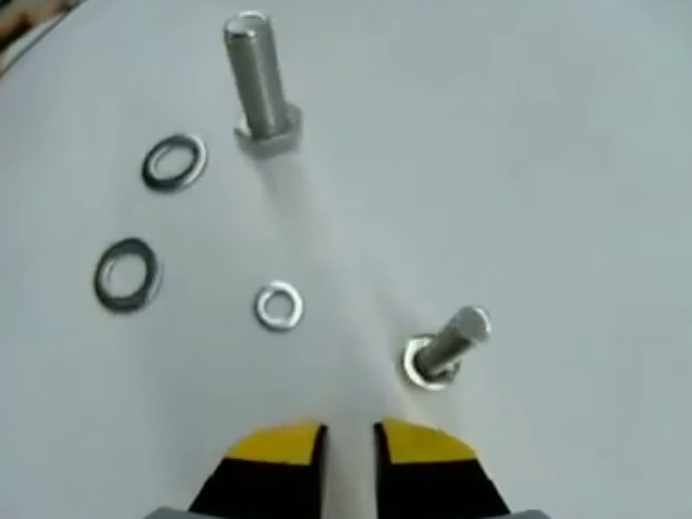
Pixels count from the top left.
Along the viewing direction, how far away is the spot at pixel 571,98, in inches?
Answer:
8.0 inches, roughly.
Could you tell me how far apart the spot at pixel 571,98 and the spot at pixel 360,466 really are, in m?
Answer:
That's roughly 0.237 metres.
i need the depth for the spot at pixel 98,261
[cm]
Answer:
Approximately 15.6 centimetres.
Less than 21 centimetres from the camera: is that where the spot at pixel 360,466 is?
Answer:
yes
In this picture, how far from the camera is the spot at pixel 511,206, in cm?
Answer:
It's 16.7 centimetres away.
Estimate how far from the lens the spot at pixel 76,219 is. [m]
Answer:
I'd say 0.166 metres.
